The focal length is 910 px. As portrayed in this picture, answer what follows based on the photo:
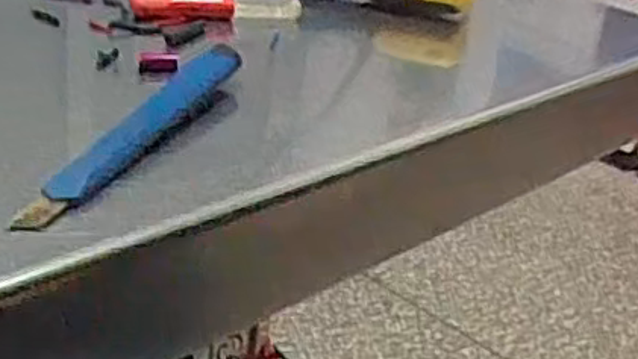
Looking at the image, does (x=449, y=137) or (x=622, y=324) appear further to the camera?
(x=622, y=324)

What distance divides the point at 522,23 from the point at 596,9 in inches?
2.60

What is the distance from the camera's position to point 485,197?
40.4cm

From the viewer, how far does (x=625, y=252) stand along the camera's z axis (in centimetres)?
168.7

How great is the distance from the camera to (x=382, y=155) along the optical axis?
1.111 ft

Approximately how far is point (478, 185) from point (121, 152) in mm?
166

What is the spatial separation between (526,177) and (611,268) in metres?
1.285

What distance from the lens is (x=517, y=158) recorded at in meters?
0.412

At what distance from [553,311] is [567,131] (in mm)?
1106

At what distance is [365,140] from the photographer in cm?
56.3

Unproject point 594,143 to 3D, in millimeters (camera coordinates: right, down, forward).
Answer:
(137, -18, 456)

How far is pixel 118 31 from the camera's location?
42.9cm

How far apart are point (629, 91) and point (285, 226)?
231 mm

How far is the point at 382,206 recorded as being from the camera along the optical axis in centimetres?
34.9

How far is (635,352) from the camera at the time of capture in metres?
1.418

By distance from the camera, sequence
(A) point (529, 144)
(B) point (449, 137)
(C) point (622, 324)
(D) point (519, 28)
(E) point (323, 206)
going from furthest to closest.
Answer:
(C) point (622, 324), (D) point (519, 28), (A) point (529, 144), (B) point (449, 137), (E) point (323, 206)

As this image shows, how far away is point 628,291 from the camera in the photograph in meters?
1.581

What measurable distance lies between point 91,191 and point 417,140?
130 millimetres

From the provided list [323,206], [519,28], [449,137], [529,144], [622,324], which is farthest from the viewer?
[622,324]

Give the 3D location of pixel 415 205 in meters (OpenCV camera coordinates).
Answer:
(0.039, 0.010, 0.368)

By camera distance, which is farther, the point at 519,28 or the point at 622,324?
the point at 622,324

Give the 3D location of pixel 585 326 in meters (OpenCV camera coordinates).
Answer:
(0.423, 0.233, 1.462)

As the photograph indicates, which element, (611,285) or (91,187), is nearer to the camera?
(91,187)
